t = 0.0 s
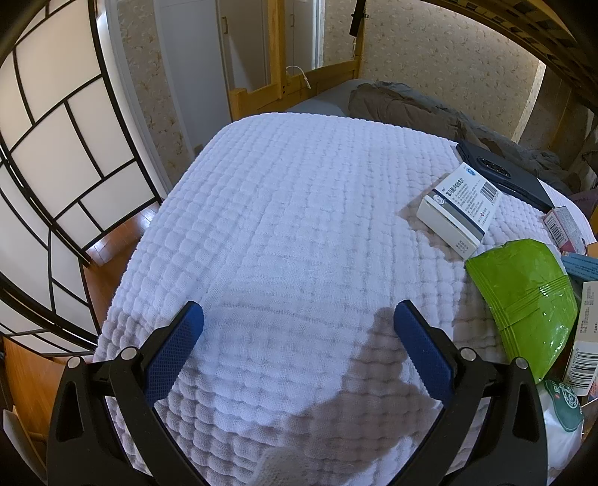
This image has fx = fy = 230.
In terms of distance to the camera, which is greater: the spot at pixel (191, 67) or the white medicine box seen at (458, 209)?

The spot at pixel (191, 67).

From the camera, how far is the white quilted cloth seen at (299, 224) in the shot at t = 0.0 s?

~14.5 centimeters.

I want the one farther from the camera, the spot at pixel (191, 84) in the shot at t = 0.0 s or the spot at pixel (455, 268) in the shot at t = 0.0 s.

The spot at pixel (191, 84) in the shot at t = 0.0 s.

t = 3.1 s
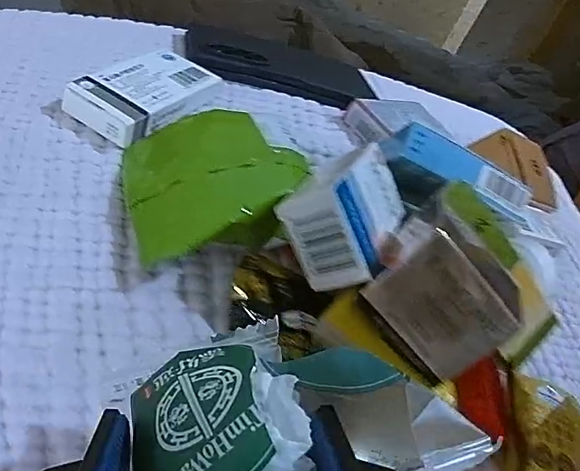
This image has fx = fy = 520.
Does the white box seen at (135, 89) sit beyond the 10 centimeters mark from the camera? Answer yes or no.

Yes.

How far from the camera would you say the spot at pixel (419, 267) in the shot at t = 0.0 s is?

~12.6 centimeters.

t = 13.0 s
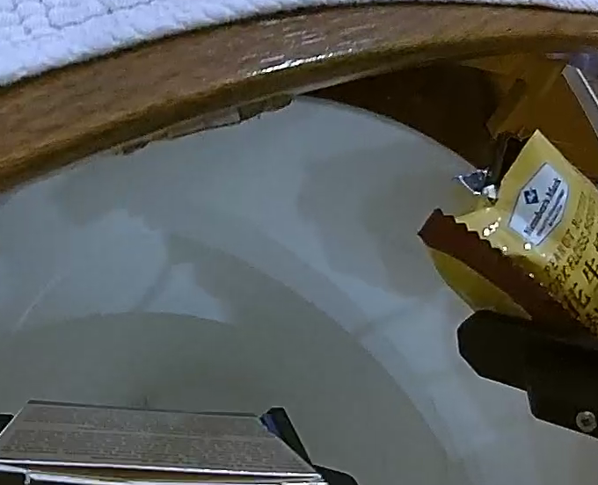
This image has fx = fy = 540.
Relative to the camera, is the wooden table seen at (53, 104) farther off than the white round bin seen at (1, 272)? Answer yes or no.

No.

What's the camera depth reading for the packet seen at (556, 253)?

~11.0 centimeters.

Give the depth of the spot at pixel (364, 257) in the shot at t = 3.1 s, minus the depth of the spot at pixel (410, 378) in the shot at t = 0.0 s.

11.9 centimeters.

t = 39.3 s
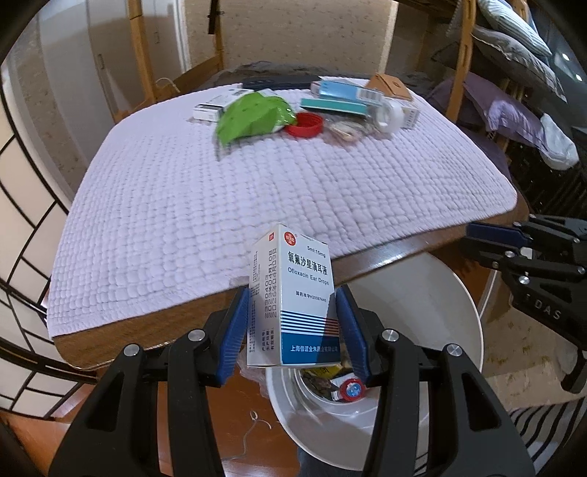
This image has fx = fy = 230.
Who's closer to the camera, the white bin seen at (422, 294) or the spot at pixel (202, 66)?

The white bin seen at (422, 294).

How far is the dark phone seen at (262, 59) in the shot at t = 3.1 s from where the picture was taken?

~38.5 centimeters.

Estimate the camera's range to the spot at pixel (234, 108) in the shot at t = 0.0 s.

~85.1 centimeters.

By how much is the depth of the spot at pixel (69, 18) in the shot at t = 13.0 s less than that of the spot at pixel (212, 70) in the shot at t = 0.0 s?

92.9 centimeters.

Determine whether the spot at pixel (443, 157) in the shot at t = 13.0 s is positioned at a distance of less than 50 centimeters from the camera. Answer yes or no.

Yes.

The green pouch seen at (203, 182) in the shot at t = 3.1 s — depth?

~22.7 centimeters.

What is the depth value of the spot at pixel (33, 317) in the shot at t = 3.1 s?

~18.1 centimeters.

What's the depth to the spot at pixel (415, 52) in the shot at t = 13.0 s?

~13.8 centimeters.

